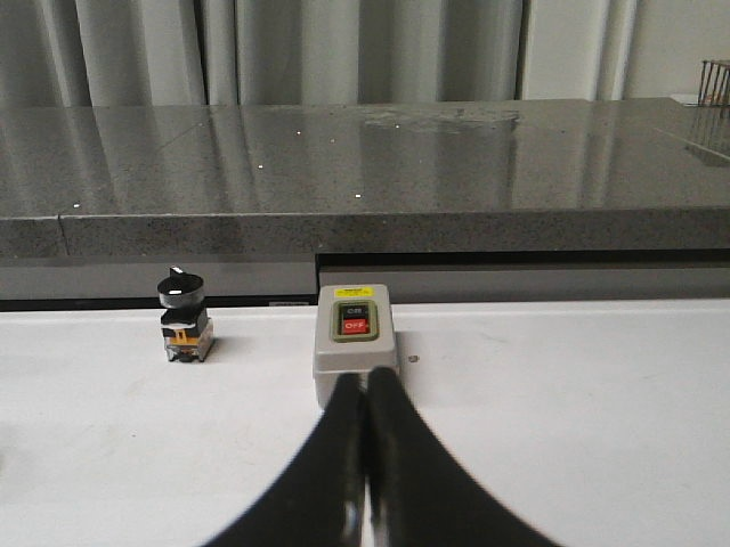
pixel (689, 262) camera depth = 52.6 cm
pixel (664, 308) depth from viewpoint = 52.5 cm
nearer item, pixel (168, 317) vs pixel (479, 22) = pixel (168, 317)
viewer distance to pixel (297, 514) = 6.6 cm
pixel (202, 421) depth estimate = 39.2 cm
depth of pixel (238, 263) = 52.5 cm
